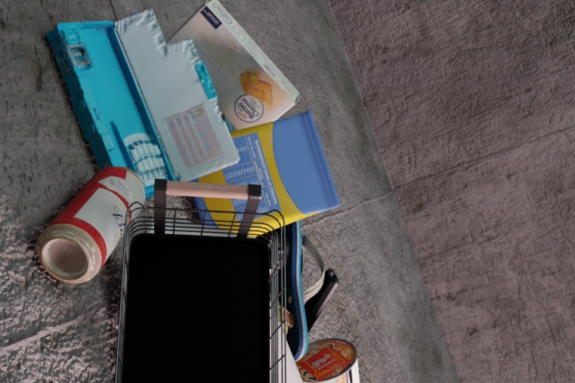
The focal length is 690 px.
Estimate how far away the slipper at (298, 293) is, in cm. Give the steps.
Edges: (298, 221), (300, 359)
True span parallel to the image plane: about 24.4 cm
Apparent span = sqrt((300 - 298)^2 + (359 - 221)^2) = 138 px
Distance from the camera = focal length * true span / apparent span = 690 * 24.4 / 138 = 122.0 cm
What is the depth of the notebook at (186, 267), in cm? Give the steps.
Edges: (123, 277), (269, 276)
True span parallel to the image plane: about 18.0 cm
Apparent span = sqrt((269 - 123)^2 + (277 - 276)^2) = 146 px
Distance from the camera = focal length * true span / apparent span = 690 * 18.0 / 146 = 85.1 cm
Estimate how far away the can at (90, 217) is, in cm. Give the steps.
Edges: (139, 177), (49, 274)
True span parallel to the image plane: about 14.2 cm
Apparent span = sqrt((139 - 49)^2 + (274 - 177)^2) = 132 px
Distance from the camera = focal length * true span / apparent span = 690 * 14.2 / 132 = 74.2 cm
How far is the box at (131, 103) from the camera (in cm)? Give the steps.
Edges: (83, 21), (150, 197)
True span parallel to the image plane: about 23.8 cm
Apparent span = sqrt((150 - 83)^2 + (197 - 21)^2) = 188 px
Distance from the camera = focal length * true span / apparent span = 690 * 23.8 / 188 = 87.4 cm
